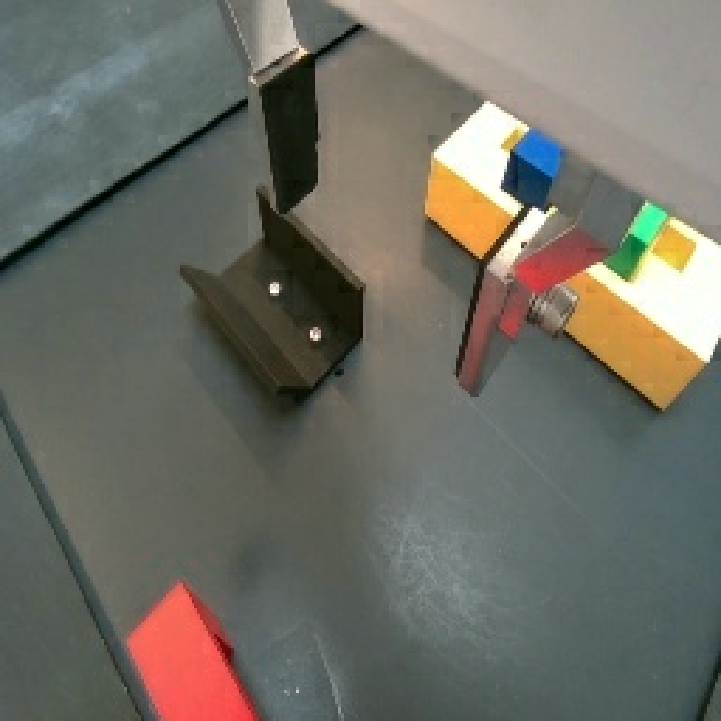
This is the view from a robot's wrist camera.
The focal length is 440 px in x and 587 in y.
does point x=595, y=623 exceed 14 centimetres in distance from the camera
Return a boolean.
true
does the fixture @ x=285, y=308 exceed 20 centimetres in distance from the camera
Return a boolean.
true
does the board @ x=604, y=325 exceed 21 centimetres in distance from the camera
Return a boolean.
true
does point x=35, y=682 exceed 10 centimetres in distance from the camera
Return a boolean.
true
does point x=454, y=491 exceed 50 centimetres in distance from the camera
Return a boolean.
false
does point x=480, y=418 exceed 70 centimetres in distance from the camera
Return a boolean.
false
